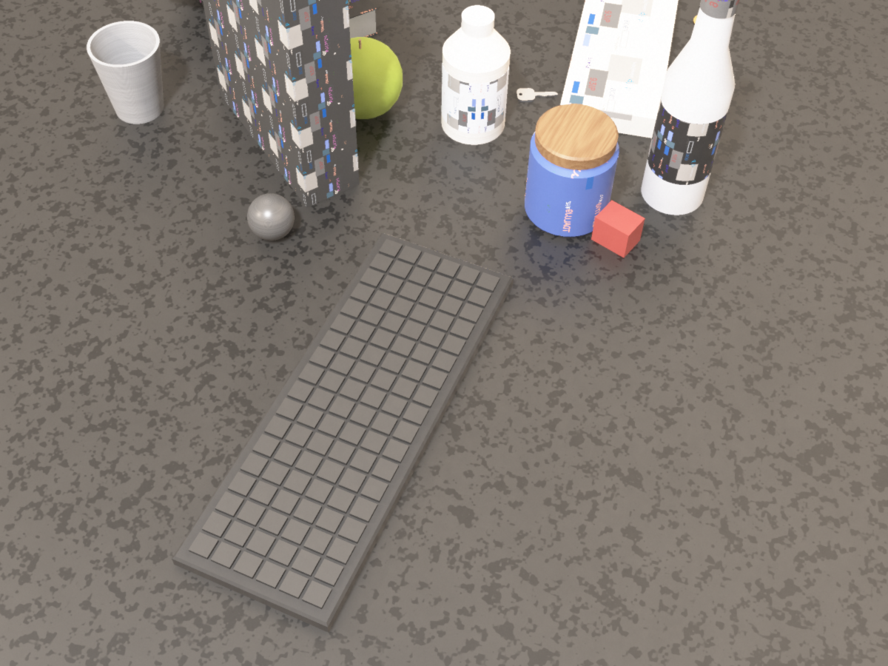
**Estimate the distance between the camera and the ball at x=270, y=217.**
40.2 inches.

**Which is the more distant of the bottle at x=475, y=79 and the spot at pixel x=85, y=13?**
The spot at pixel x=85, y=13.

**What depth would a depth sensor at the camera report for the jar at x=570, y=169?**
39.0 inches.

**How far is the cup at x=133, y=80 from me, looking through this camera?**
43.0 inches.

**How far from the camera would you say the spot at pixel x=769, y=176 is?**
43.8 inches.

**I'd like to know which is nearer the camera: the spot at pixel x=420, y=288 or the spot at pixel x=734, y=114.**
The spot at pixel x=420, y=288.

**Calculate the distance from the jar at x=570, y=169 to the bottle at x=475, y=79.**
5.8 inches.

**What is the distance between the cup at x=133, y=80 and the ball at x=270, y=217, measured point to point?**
8.3 inches.

